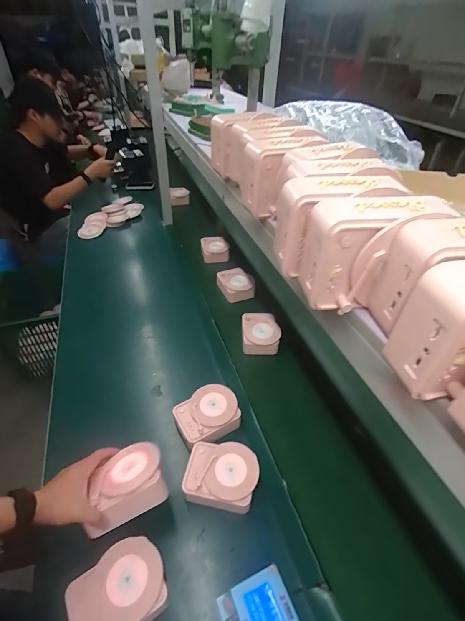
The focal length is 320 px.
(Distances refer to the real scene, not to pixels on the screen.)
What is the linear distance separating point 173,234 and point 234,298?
58.9cm

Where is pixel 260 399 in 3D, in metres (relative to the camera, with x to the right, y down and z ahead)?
(0.083, 0.266, 0.951)

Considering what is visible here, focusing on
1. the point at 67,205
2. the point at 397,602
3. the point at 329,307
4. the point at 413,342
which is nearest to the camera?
the point at 413,342

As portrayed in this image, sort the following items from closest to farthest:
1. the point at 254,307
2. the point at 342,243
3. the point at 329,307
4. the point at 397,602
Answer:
the point at 342,243, the point at 329,307, the point at 397,602, the point at 254,307

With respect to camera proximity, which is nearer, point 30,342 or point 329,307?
point 329,307

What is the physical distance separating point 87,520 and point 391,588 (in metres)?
0.595

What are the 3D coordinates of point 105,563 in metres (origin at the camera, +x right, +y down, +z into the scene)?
(-0.191, 0.381, 0.479)

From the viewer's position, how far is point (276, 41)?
3.687ft

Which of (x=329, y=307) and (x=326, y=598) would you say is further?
(x=326, y=598)

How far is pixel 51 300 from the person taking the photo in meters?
1.905

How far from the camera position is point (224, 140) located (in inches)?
21.94

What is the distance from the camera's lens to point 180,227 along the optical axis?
1.467 meters

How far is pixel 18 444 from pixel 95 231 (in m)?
1.012

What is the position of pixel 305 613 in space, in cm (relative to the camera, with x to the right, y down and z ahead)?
(11.0, 45.6, 47.9)

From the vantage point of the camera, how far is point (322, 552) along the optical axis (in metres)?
0.731

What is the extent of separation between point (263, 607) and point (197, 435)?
11.03 inches

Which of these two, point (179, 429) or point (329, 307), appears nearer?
point (329, 307)

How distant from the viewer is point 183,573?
520 mm

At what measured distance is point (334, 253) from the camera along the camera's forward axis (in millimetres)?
272

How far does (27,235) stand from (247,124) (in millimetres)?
1802

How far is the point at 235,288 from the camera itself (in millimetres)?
1047

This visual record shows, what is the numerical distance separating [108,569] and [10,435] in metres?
1.283

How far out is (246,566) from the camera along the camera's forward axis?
52.3 cm
